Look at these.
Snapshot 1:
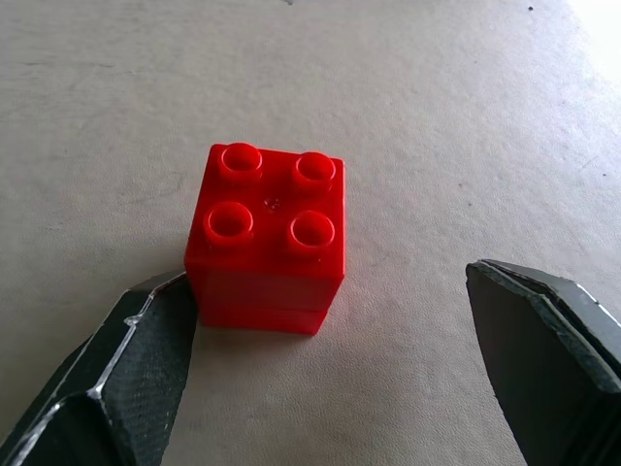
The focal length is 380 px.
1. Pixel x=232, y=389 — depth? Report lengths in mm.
93
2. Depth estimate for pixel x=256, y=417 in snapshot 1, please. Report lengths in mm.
90
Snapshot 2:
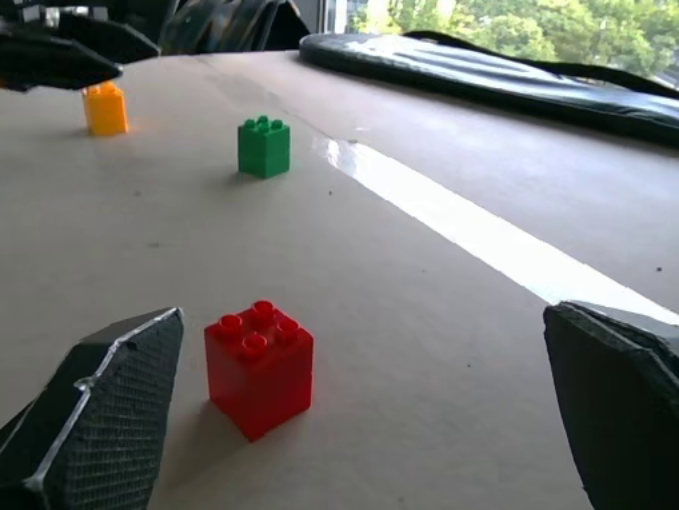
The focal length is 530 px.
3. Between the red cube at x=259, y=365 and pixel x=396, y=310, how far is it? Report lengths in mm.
108
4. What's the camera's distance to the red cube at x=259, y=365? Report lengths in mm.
182
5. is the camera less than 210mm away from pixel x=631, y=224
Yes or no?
no
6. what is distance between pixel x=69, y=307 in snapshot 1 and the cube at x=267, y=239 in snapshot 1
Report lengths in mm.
58
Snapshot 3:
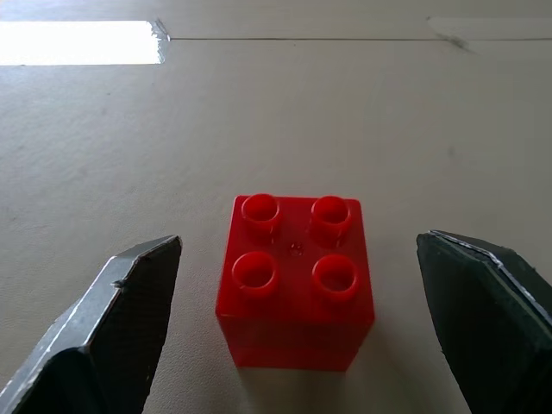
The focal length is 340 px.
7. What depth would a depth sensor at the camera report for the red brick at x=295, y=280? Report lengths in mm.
84
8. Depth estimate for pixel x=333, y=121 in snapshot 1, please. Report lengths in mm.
144
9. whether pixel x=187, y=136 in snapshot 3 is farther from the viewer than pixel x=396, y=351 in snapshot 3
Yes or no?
yes
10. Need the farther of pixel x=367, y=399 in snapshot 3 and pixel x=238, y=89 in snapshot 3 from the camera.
pixel x=238, y=89 in snapshot 3
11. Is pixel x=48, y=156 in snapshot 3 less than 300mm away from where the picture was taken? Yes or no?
yes
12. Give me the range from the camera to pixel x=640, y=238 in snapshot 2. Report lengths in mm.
365
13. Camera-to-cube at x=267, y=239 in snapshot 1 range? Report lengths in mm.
80
